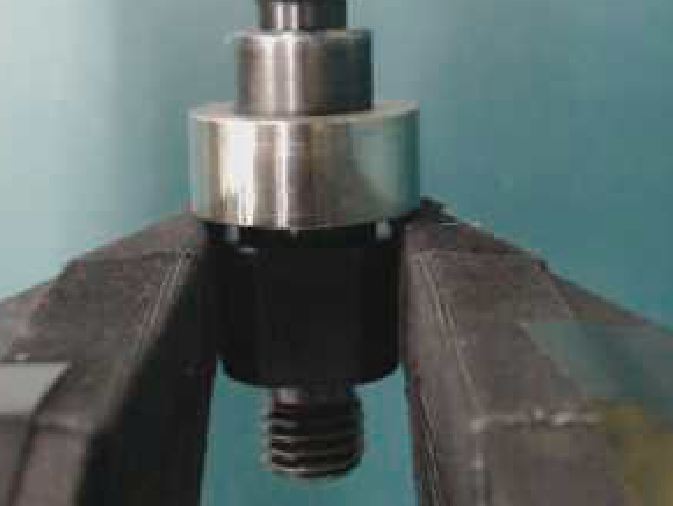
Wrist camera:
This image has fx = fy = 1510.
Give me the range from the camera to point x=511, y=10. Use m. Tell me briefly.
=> The depth of point x=511, y=10 is 0.220 m.
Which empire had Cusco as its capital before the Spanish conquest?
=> Cusco was the capital of the Inca Empire.
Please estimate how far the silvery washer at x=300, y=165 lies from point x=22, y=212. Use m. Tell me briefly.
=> distance from the silvery washer at x=300, y=165 to point x=22, y=212 is roughly 0.095 m
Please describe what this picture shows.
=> The picture shows a stepped metal and black cylindrical part with a threaded end, positioned between two dark gripper fingers against a teal background.
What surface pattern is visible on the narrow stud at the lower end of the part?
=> The stud bears the ridges of a screw thread.
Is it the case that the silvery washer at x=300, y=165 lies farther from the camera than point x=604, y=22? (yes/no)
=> no
